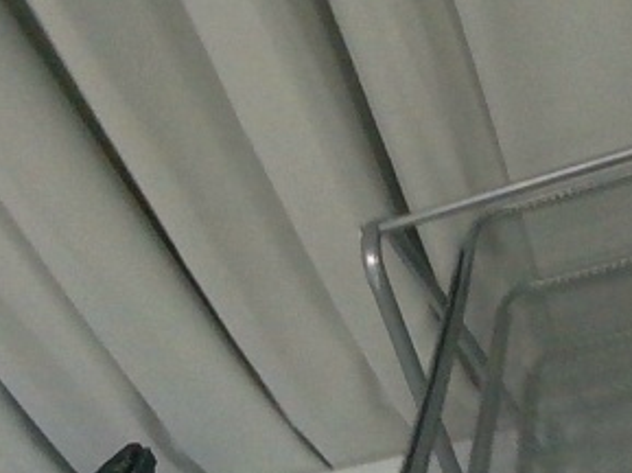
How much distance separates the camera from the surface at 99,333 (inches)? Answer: The camera is 26.3 in from the surface at 99,333.
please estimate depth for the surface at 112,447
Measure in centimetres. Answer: The surface at 112,447 sits about 73.8 cm away.
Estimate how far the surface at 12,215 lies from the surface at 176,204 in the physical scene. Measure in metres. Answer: Close to 0.120 m.
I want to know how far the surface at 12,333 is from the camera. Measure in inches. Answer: It's 27.5 in away.
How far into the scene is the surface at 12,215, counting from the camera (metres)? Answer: Close to 0.621 m.
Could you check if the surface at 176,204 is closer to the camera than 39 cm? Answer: nope
